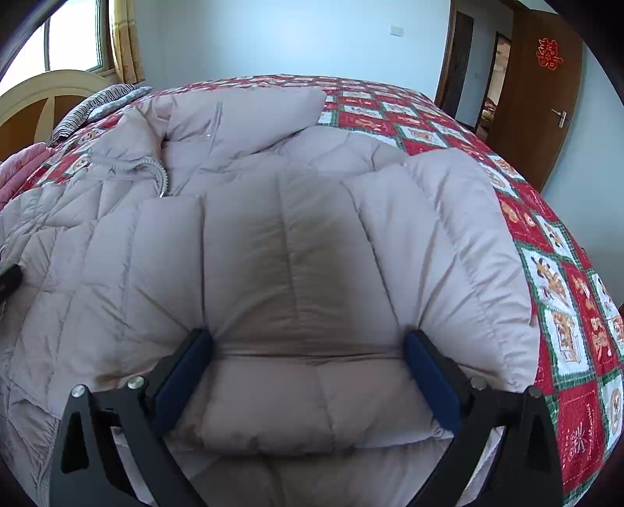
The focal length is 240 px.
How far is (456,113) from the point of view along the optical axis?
258.5cm

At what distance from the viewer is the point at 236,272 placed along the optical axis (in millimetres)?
101

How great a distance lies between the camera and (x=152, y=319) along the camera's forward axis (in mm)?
89

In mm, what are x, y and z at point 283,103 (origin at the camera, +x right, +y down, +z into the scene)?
(-22, -160, 194)

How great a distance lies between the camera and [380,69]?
53.92 inches

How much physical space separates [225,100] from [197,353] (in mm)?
241

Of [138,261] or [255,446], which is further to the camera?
[138,261]

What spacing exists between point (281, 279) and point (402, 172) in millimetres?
95

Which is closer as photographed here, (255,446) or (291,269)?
(255,446)

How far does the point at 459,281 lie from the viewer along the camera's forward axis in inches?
3.57

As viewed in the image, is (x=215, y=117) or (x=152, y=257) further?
(x=215, y=117)

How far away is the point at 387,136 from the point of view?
29.4 cm

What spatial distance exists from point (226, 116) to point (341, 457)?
0.880 feet

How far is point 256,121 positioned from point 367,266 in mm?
178

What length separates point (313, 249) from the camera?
0.104 metres

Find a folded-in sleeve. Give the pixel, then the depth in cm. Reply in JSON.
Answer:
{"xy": [293, 273], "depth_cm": 10.0}

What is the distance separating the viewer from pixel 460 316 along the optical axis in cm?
8.6

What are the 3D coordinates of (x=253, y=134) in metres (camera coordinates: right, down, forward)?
(-0.048, -0.122, 0.193)
